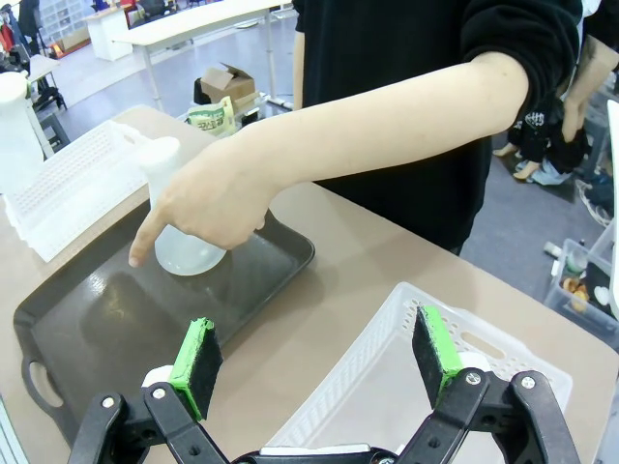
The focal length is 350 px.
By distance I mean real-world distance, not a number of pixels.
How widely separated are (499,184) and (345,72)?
1.794 meters

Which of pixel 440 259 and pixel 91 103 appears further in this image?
pixel 91 103

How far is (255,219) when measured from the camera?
0.946ft

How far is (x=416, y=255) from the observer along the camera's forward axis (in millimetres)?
462

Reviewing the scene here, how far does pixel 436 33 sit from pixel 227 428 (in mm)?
497

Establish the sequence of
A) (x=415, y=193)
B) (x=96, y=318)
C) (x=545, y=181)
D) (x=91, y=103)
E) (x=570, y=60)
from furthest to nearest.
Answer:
(x=91, y=103)
(x=545, y=181)
(x=415, y=193)
(x=96, y=318)
(x=570, y=60)

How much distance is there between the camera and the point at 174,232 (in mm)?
405

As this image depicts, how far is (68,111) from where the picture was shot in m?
3.021

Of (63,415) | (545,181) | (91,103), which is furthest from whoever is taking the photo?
(91,103)

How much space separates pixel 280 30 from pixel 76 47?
4.204 metres

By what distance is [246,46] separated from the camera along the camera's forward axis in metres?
3.805

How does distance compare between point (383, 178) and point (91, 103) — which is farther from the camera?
point (91, 103)

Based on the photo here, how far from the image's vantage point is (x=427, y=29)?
343mm

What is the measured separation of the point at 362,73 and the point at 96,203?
0.466 metres

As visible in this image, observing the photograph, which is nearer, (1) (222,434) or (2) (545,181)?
(1) (222,434)

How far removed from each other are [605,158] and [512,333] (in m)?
2.359

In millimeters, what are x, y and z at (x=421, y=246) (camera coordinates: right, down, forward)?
(155, 7, 473)

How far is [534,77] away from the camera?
280 mm

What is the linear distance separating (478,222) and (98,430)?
6.047 feet

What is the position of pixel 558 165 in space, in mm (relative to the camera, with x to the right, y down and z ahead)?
(1529, -464, 1744)

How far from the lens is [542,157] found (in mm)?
1815

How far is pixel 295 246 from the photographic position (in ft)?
1.529

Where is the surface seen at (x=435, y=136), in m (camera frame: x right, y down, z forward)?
(0.109, -0.090, 0.281)
